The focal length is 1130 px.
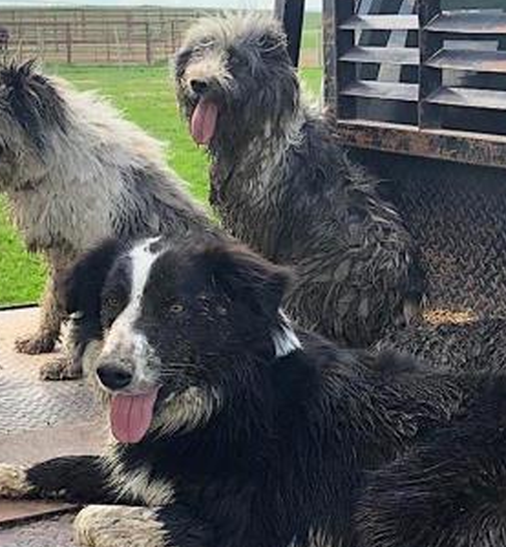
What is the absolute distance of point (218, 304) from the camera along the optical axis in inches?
118

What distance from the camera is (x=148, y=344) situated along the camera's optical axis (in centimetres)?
288

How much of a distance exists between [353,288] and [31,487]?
1720 millimetres

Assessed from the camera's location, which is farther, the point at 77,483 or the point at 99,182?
the point at 99,182

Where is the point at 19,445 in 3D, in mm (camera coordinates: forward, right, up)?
(3802, -771, -565)

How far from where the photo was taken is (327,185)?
15.4 feet

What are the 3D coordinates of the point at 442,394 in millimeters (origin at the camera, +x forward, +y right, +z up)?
(3108, 523, -332)

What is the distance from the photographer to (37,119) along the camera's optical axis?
526 centimetres

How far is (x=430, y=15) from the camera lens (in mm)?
4061

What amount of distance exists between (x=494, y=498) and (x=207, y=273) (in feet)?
3.07

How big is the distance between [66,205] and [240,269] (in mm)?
2407

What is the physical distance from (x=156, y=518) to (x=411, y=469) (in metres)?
0.66

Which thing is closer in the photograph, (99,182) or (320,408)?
(320,408)

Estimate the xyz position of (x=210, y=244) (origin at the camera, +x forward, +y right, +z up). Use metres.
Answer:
(3.06, -0.11, 0.08)

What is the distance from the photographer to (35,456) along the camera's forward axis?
3.69 metres

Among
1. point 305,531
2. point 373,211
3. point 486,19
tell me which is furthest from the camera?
point 373,211

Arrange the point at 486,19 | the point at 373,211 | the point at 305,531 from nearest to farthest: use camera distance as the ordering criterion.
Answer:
the point at 305,531
the point at 486,19
the point at 373,211

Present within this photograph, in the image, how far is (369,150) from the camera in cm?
464

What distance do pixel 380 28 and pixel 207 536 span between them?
2302 millimetres

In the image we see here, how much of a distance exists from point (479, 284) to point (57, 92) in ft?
7.47

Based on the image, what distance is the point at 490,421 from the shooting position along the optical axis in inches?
113

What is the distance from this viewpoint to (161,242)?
3117 millimetres
